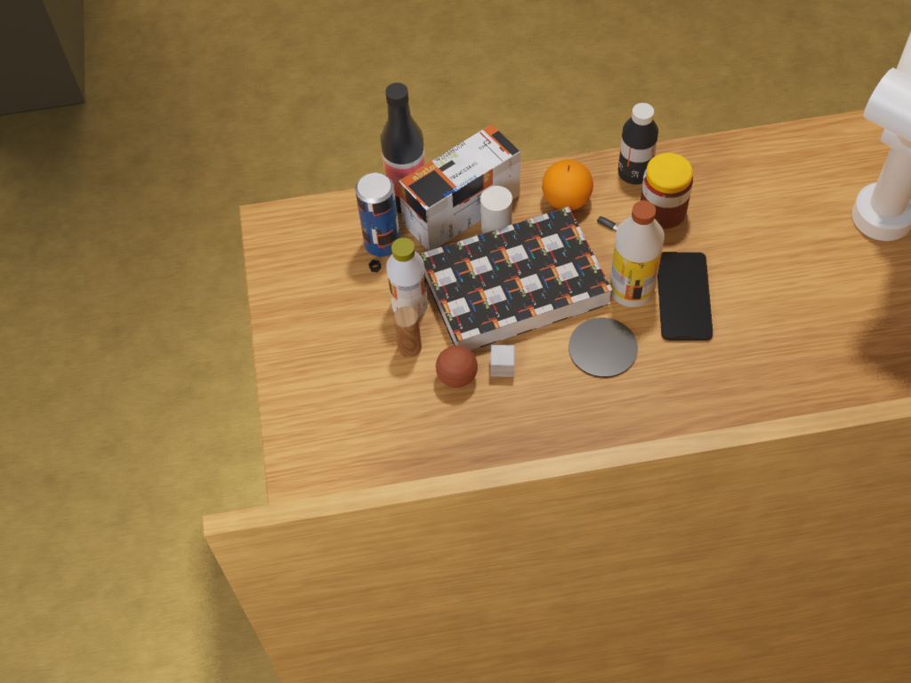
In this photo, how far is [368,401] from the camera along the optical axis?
65.74 inches

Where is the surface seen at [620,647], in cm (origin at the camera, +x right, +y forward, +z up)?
(21.9, 164.5, -40.6)

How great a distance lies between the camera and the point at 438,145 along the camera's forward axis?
2897 mm

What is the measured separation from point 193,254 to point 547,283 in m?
1.26

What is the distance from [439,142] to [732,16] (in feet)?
2.70

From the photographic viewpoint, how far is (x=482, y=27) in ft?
10.14

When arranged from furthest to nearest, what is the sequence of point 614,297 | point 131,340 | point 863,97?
point 863,97, point 131,340, point 614,297

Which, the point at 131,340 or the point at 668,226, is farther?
the point at 131,340

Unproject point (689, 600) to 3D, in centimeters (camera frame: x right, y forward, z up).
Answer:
(28.7, 152.6, -31.9)

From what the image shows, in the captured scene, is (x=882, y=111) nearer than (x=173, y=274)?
Yes

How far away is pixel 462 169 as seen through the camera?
5.721ft

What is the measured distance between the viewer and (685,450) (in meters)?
1.16

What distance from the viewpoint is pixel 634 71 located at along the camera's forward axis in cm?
299.6

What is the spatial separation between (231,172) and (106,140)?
12.86 inches

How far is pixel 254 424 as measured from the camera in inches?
99.48

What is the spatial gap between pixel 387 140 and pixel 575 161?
11.03 inches

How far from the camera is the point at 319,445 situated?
1638 mm
